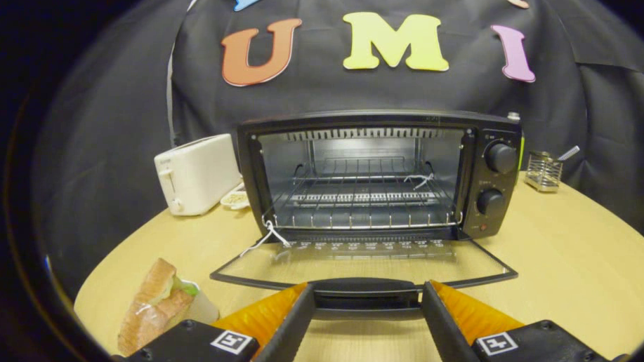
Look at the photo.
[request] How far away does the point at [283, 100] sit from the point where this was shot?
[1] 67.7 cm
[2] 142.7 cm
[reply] [1] 67.7 cm
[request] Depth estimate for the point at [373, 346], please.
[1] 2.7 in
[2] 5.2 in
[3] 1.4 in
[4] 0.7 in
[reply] [2] 5.2 in
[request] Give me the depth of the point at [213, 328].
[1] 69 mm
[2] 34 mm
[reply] [1] 69 mm
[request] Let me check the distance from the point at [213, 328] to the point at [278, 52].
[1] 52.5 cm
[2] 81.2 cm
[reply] [2] 81.2 cm
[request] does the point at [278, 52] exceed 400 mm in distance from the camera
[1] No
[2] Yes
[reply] [2] Yes
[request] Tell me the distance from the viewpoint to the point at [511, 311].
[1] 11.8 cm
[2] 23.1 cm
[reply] [1] 11.8 cm
